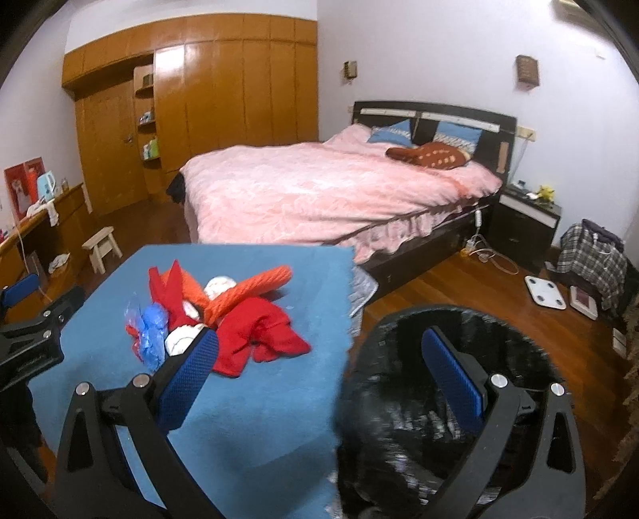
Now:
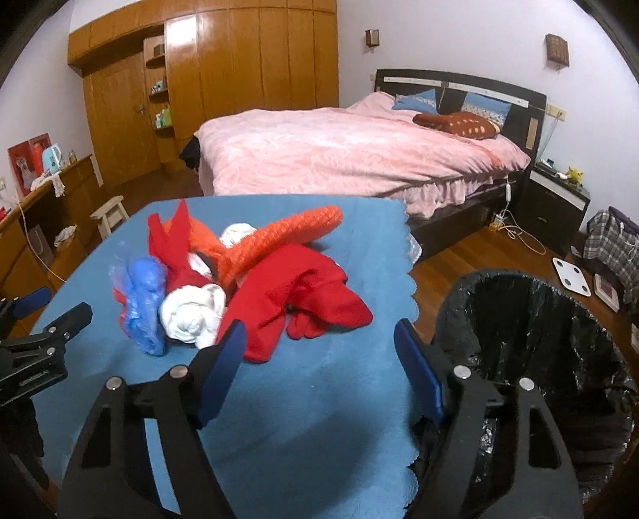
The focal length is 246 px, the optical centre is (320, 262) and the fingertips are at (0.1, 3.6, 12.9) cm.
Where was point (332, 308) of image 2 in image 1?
[279, 342]
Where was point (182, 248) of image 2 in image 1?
[178, 298]
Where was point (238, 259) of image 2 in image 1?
[217, 309]
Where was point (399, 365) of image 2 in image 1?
[330, 380]
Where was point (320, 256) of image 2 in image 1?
[272, 305]
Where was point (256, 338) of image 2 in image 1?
[230, 360]
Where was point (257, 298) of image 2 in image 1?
[230, 334]
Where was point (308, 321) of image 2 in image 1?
[265, 350]
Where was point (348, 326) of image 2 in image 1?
[292, 354]
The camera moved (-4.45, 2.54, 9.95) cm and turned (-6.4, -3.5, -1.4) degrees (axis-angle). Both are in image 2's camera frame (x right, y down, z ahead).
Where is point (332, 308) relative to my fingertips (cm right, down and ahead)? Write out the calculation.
Match in image 1: (279, 342)
Lens distortion: too large to triangulate
Estimated depth ≈ 20.0 cm
Right of the camera = (x - centre x) * depth / focal length = (332 - 320) * 20.0 / 246 = 1.0 cm
Down from the camera = (y - centre y) * depth / focal length = (308 - 262) * 20.0 / 246 = 3.7 cm
Offset = (right, down, depth) - fingertips = (1.0, 3.7, 20.0) - (0.1, 3.6, 12.9) = (0.9, 0.1, 7.1) cm
Between the fingers? no
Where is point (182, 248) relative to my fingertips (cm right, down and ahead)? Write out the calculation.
Match in image 1: (178, 298)
Lens distortion: too large to triangulate
Estimated depth ≈ 21.2 cm
Right of the camera ≈ -13.5 cm
Down from the camera ≈ -1.3 cm
Offset = (right, down, depth) - fingertips = (-13.5, -1.3, 21.2) - (0.1, 3.6, 12.9) = (-13.6, -4.9, 8.3) cm
Between the fingers? no
